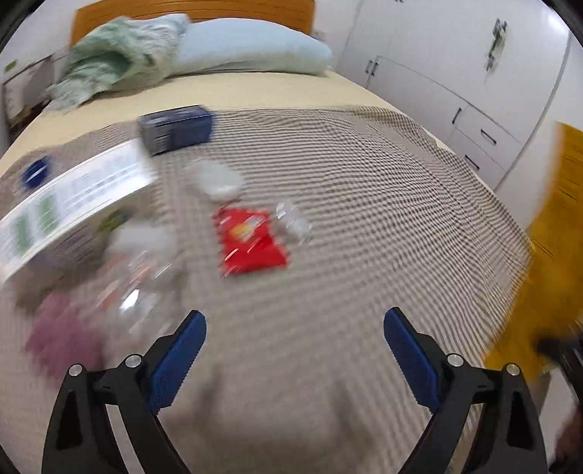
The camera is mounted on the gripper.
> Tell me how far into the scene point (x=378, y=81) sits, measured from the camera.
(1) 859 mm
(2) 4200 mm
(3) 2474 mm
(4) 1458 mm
(4)
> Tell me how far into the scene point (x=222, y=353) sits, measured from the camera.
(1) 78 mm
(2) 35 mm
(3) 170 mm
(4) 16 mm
(3)
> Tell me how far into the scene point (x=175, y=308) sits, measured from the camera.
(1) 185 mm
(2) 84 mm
(1)
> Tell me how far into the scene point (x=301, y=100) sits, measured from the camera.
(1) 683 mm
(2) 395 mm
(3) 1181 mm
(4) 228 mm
(1)
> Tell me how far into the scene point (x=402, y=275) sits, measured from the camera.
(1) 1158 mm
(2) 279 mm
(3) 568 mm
(2)
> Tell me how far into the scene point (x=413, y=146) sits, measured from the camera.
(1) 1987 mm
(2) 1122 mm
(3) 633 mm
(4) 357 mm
(3)
